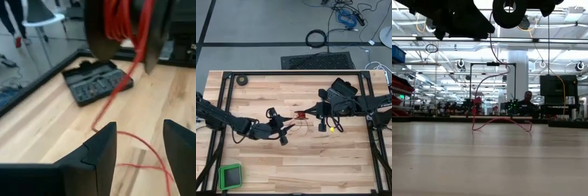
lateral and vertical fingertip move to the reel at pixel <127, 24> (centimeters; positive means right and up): (-0.8, 6.1)
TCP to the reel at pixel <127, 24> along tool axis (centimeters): 0.7
